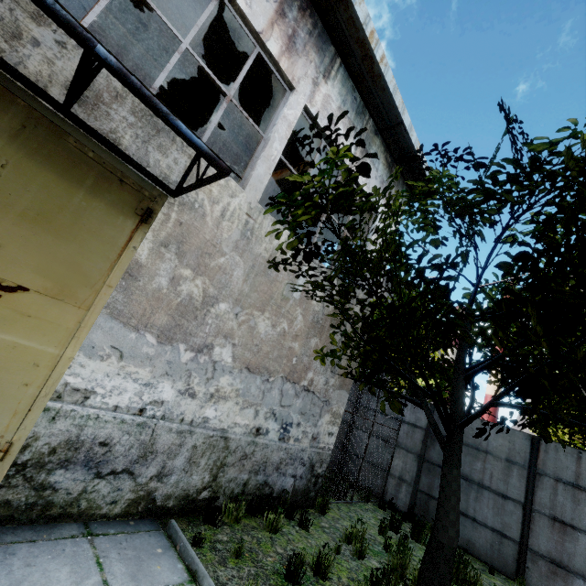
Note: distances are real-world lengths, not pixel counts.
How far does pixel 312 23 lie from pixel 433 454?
41.3 ft

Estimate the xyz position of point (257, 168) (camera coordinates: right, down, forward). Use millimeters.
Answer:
(-658, -2333, 5469)

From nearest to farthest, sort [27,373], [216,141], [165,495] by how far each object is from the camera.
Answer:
[27,373], [165,495], [216,141]

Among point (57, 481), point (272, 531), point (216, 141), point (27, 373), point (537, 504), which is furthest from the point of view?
point (216, 141)

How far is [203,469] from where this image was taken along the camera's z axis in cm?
502

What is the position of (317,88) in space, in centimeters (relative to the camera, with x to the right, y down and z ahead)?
(54, -453, 649)

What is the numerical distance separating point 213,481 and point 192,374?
205 cm

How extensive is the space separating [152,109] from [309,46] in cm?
519

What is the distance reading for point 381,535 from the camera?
725 centimetres

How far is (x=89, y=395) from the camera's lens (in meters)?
3.78

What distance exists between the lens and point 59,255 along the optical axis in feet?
11.4

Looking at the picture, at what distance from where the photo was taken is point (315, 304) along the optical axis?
6.86 metres

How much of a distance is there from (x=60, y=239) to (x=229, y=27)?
289 inches

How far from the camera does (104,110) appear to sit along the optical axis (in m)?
3.73

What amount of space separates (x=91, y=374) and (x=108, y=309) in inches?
34.2

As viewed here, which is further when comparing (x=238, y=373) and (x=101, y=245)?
(x=238, y=373)

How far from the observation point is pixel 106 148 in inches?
148

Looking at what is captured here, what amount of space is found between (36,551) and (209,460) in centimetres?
235

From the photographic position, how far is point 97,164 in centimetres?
368

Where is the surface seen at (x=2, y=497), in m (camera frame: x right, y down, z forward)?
(-3.23, 2.28, 3.26)

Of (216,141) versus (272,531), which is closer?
(272,531)

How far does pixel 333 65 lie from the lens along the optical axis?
6840 mm

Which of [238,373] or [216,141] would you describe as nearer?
[238,373]
